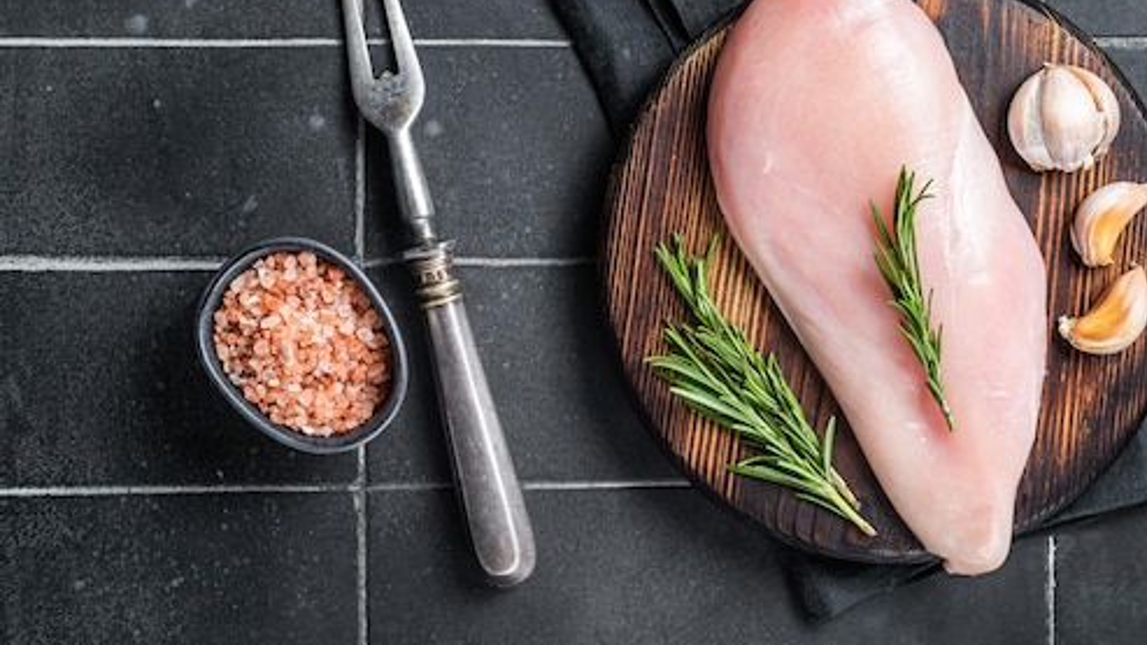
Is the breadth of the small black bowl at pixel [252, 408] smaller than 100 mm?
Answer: Yes
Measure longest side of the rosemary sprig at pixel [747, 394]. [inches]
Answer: 4.9 in
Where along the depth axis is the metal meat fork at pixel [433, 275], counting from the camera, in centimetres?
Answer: 81.1 cm
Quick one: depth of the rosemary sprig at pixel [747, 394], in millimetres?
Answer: 789 mm
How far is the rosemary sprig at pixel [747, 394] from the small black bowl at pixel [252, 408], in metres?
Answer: 0.172 m
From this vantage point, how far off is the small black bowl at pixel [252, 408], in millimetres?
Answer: 790 mm
